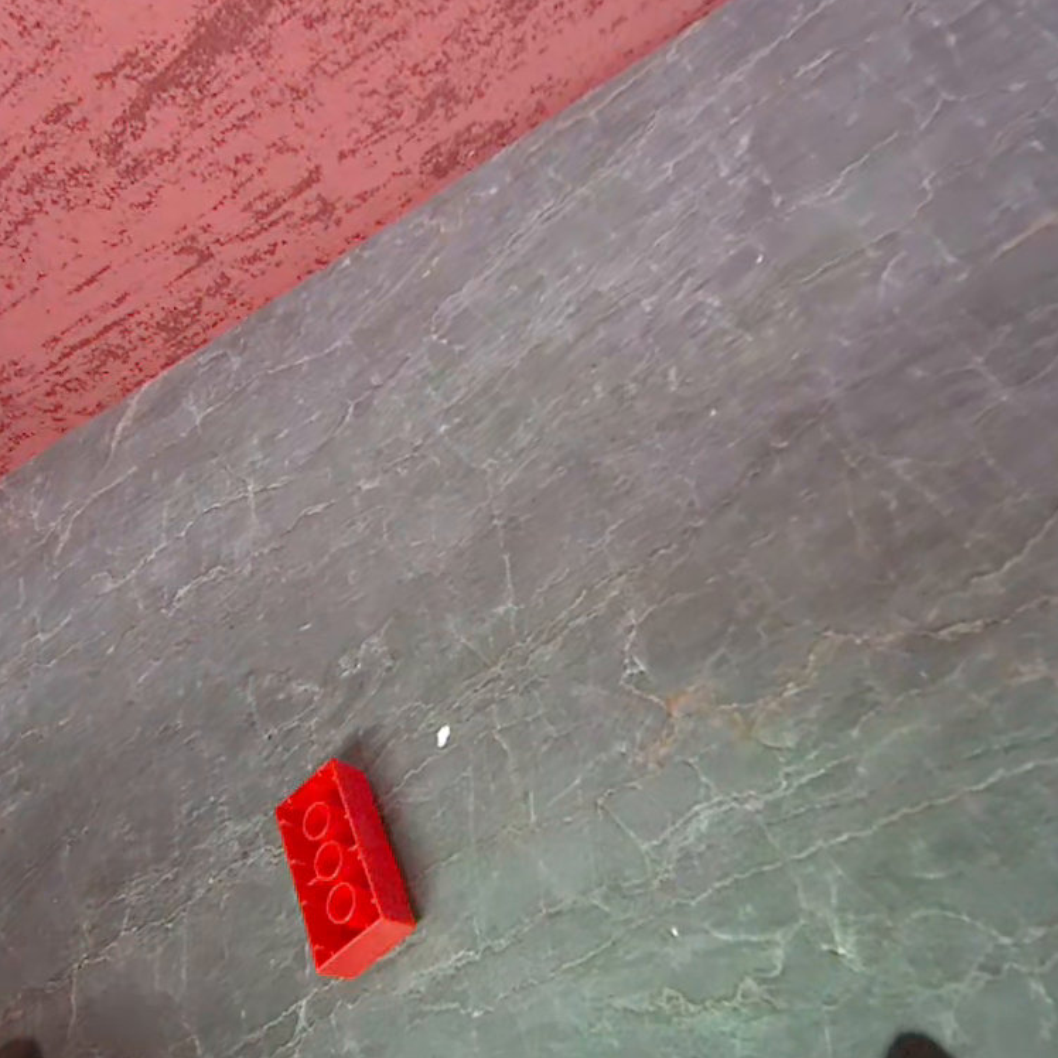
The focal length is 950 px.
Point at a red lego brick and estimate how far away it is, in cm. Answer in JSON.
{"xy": [337, 842], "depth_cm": 34.7}
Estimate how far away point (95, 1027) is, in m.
0.41
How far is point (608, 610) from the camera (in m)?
0.34
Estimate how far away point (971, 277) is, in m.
0.31
